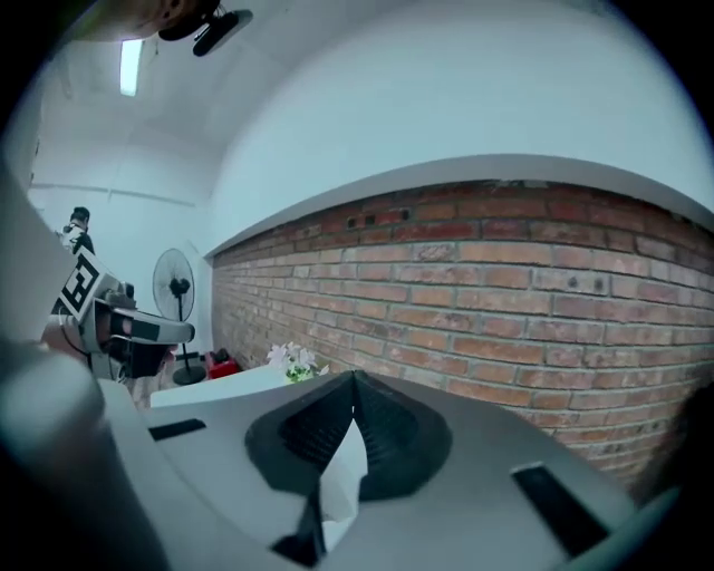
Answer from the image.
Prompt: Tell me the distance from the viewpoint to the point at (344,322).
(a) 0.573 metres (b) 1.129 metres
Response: a

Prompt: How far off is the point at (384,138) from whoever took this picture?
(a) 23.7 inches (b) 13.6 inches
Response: b

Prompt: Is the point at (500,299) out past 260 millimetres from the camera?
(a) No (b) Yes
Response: b

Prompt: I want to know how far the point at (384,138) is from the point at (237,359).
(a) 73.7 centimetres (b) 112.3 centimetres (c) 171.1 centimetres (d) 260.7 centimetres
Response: c

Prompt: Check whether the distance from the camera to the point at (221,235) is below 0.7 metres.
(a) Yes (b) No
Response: b

